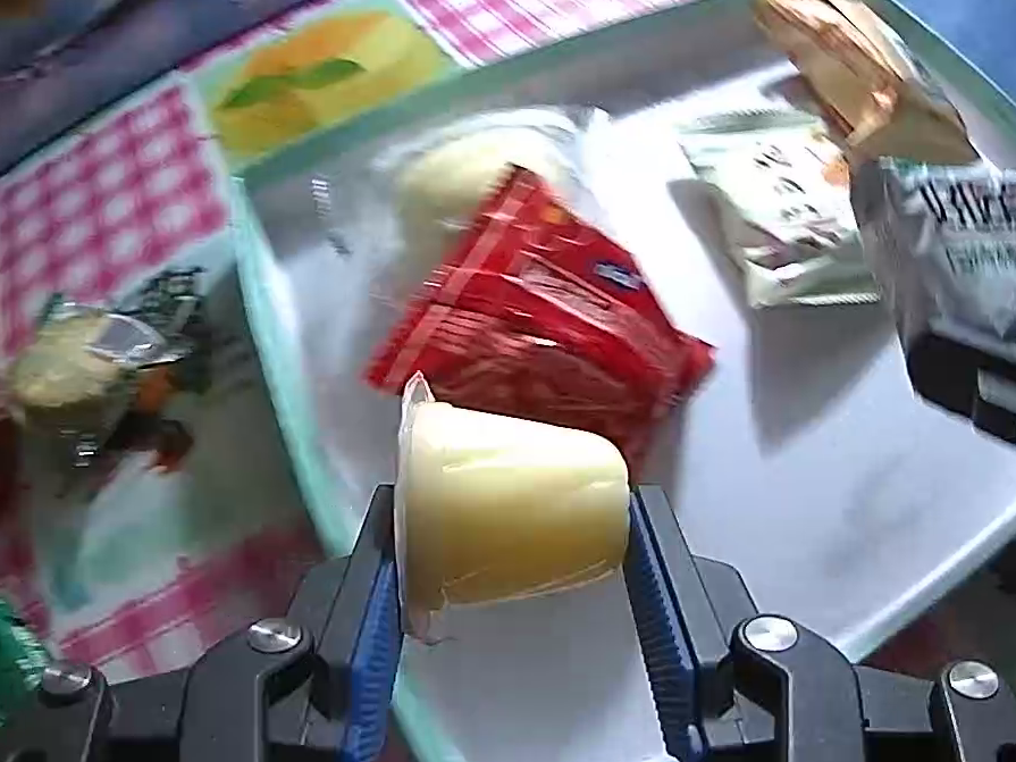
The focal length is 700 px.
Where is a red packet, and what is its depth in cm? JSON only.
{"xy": [544, 321], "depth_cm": 17.0}
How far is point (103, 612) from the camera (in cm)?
19.2
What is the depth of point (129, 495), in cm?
21.3
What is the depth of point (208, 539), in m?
0.20
